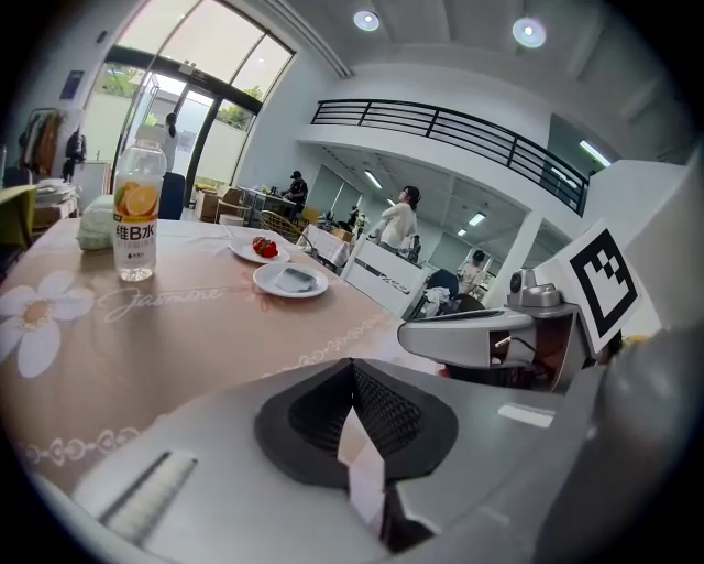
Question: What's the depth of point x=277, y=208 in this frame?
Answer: about 297 cm

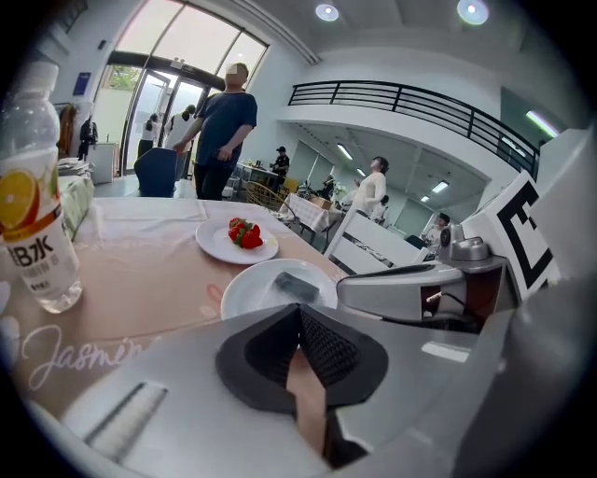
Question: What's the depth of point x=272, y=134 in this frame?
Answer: about 360 cm

